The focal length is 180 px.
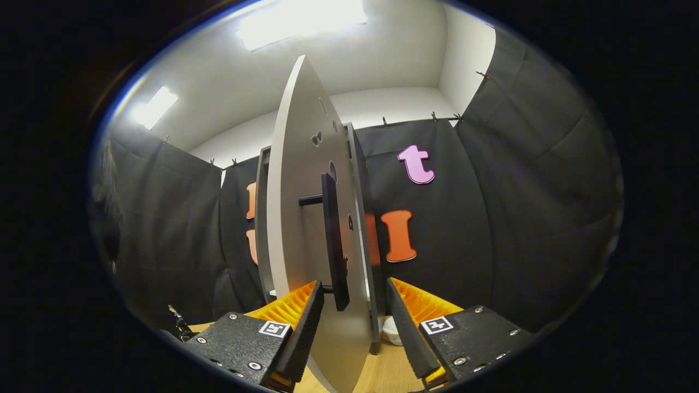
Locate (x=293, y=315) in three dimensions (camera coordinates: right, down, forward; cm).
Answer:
(-3.7, 8.5, 8.7)

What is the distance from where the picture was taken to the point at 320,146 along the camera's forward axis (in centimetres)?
29.8

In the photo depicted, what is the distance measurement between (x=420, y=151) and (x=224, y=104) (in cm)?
234.7

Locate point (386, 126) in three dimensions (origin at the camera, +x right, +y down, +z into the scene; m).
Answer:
(0.233, -0.549, 1.039)

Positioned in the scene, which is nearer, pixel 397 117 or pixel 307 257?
pixel 307 257

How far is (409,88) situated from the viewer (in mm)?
1805

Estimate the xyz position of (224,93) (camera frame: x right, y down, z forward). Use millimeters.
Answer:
(-1520, -1469, 1283)

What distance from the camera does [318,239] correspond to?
22.1 centimetres

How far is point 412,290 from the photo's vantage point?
0.362ft

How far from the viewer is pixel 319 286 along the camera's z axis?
0.141 m

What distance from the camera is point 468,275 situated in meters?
0.699

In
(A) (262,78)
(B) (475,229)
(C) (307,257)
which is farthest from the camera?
(A) (262,78)

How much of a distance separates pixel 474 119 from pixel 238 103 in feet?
8.154

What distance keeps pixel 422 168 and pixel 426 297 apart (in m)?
0.928

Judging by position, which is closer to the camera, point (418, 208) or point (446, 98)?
point (418, 208)

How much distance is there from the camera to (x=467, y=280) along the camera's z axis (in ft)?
2.272

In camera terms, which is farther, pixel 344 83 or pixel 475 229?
pixel 344 83

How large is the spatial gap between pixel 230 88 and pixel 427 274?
2698 mm

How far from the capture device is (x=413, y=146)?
3.136ft

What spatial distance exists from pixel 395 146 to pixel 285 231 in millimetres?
984

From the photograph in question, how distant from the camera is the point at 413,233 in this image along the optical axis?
853mm

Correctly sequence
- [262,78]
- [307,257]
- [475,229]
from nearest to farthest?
[307,257] → [475,229] → [262,78]

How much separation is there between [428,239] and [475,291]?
468 millimetres
